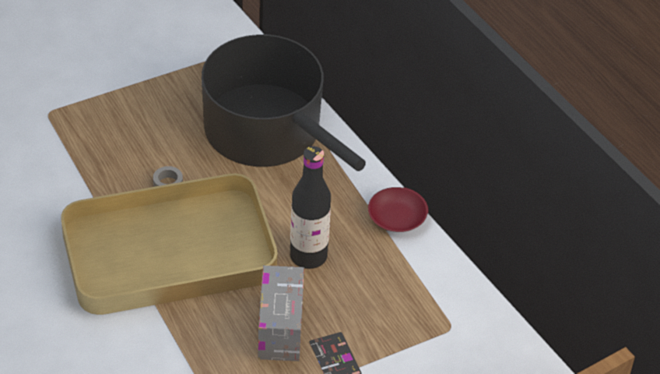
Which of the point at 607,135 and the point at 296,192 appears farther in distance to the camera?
the point at 607,135

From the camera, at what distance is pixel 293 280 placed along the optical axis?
269.0 centimetres

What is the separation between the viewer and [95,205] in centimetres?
284.7

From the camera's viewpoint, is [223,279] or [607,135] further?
[607,135]

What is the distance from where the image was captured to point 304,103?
120.09 inches

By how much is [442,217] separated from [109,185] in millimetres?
735

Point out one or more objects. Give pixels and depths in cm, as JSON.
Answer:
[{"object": "box", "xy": [280, 313], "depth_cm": 264.7}, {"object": "bottle", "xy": [310, 213], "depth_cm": 271.2}]

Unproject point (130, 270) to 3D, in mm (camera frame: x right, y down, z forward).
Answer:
(-311, 130, 2786)

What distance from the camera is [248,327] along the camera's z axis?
2.725 meters

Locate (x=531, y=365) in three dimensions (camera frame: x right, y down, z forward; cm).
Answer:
(30.5, 26.8, 270.1)

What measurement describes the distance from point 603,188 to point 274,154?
1.757 feet

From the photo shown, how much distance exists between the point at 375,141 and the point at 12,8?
29.62 inches

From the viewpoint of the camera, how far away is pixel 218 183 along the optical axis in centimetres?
288.9

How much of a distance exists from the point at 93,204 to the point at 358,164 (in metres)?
0.431

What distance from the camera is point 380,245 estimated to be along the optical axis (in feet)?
9.343

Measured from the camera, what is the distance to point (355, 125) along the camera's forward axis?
3.534 m

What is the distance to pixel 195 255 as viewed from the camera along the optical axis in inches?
110.72

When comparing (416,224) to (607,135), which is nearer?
(416,224)
